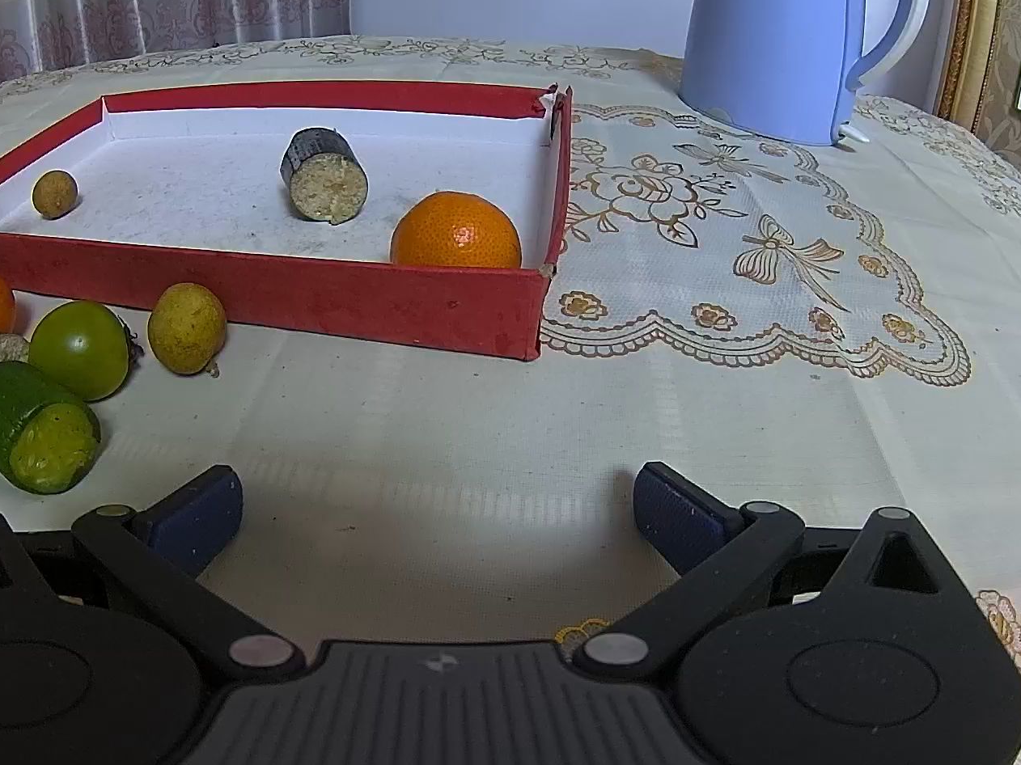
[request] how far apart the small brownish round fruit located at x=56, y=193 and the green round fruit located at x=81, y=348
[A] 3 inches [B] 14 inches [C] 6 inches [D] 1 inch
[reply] C
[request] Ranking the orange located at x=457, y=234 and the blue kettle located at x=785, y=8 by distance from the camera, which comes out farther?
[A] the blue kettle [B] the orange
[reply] A
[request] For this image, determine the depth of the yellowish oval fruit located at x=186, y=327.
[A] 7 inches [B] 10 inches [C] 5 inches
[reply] A
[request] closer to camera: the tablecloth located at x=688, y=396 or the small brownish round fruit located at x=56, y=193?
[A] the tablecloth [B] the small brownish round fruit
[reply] A
